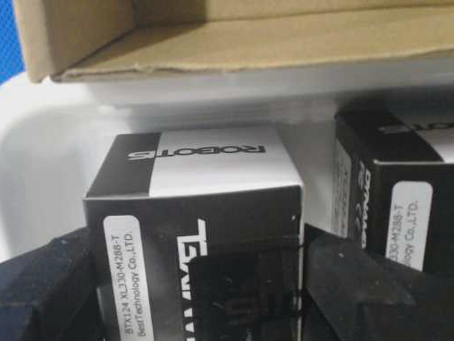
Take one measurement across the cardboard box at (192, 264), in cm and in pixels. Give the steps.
True size ≈ 4.5 cm
Endpoints: (97, 265), (301, 264)
Size in the image = √((301 − 97)² + (265 − 264)²) = 204 px
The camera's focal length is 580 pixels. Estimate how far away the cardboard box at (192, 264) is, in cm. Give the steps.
Distance = focal length × true size / size in the image = 580 × 4.5 / 204 = 12.8 cm
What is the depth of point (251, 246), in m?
0.128
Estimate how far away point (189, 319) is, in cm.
13.6
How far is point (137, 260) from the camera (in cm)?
12.9
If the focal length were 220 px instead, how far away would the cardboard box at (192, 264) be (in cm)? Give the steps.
Distance = focal length × true size / size in the image = 220 × 4.5 / 204 = 4.9 cm
